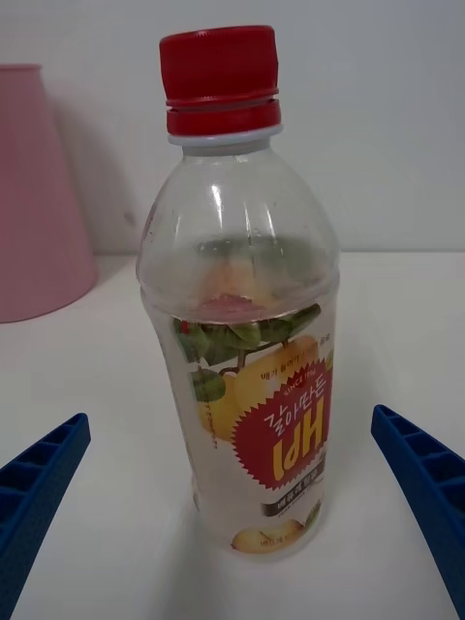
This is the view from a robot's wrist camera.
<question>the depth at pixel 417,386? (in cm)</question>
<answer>~26.2 cm</answer>
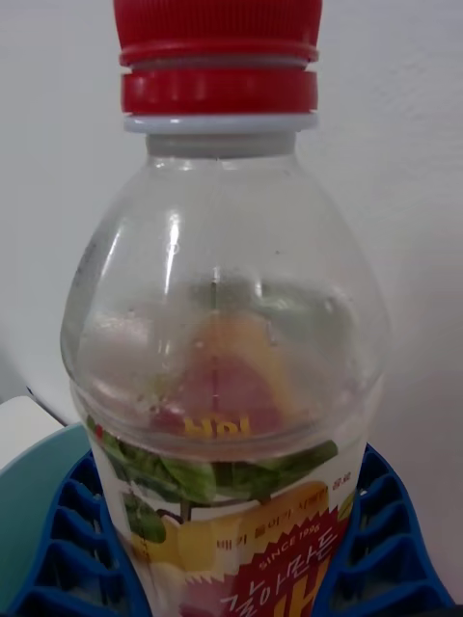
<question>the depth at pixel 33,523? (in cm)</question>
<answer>~31.2 cm</answer>
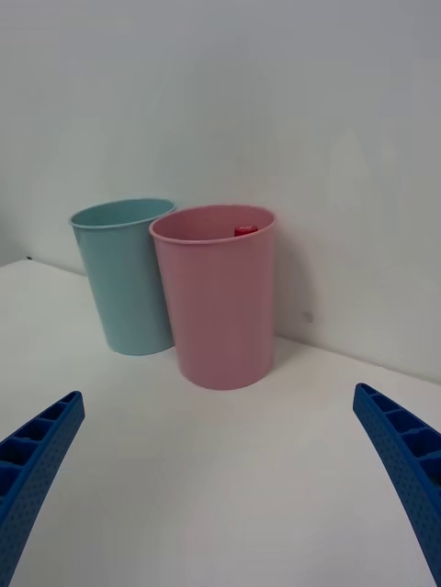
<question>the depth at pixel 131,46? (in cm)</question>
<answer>~53.9 cm</answer>
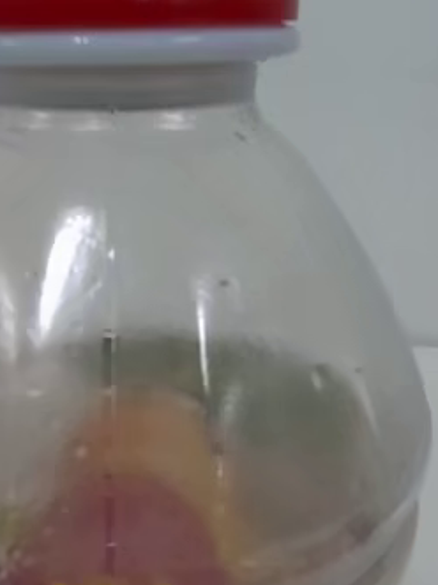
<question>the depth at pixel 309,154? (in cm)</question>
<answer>~39.0 cm</answer>
